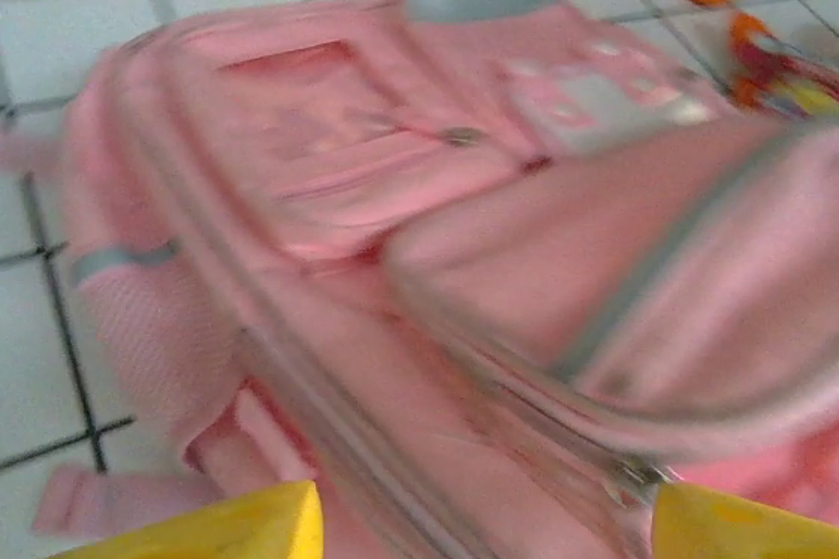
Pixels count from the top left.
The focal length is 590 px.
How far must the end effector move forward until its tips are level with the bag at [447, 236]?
about 11.4 cm

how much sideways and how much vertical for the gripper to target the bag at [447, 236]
1.1 cm to the left and 0.4 cm up

